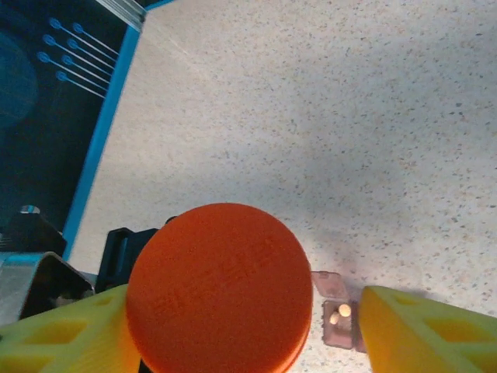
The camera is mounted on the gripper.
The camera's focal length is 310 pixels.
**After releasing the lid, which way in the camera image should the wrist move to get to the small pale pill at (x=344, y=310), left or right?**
right

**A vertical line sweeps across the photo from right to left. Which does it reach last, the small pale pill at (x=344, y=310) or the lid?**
the lid

